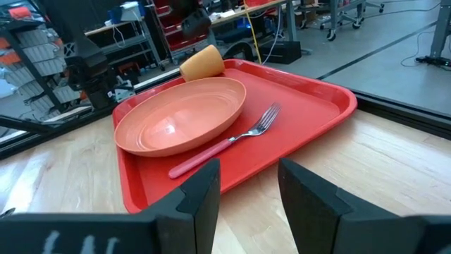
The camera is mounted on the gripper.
State whether the fork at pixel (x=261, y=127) appears left or right of the gripper. -> Right.
which one closer to gripper, the bright red rectangular plastic tray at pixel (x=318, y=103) or the plate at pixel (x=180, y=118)? -> The bright red rectangular plastic tray.
